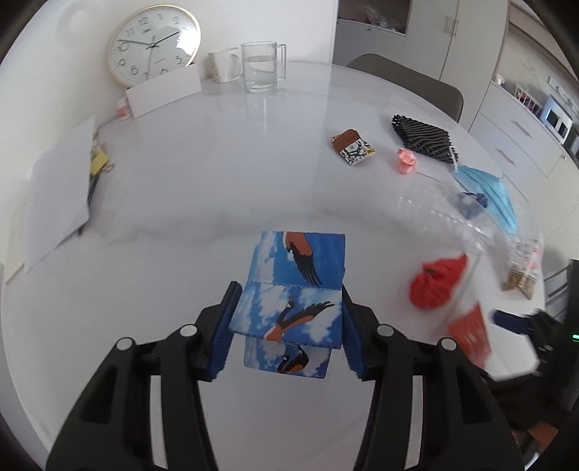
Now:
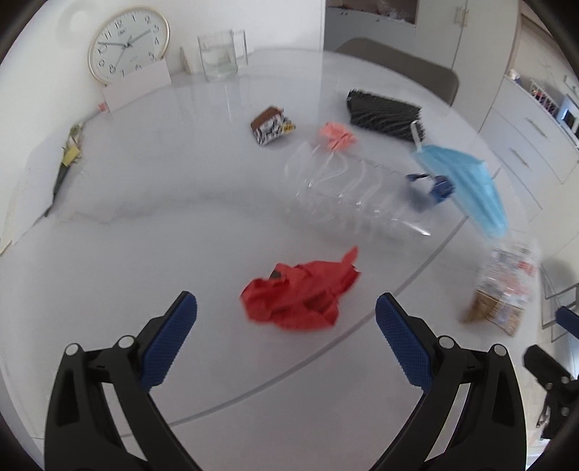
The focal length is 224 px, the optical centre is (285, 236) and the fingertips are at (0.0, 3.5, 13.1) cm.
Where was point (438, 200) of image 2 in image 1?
[479, 211]
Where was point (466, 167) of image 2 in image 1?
[490, 185]
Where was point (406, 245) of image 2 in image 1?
[465, 243]
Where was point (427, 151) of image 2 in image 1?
[462, 171]
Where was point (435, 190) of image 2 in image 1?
[477, 204]
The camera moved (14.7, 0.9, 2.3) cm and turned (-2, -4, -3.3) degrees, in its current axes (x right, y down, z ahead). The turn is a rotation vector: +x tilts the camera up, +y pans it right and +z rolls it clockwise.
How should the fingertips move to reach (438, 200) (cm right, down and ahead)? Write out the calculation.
In image 1: (479, 211)
Lens distortion: too large to triangulate
Depth by eye ≈ 18.6 cm
Right of the camera ≈ 15.4 cm
Down from the camera ≈ -3.6 cm
Offset = (right, down, depth) − fingertips = (15.4, -3.6, 18.6) − (0.0, 3.5, 13.1) = (15.4, -7.1, 5.5) cm
Would the fingertips close on that exact spot? no
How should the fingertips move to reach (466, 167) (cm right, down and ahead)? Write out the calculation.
In image 1: (490, 185)
Lens distortion: too large to triangulate
Depth by eye ≈ 19.8 cm
Right of the camera ≈ 22.4 cm
Down from the camera ≈ -8.5 cm
Offset = (right, down, depth) − fingertips = (22.4, -8.5, 19.8) − (0.0, 3.5, 13.1) = (22.4, -12.0, 6.7) cm
Would the fingertips close on that exact spot? no
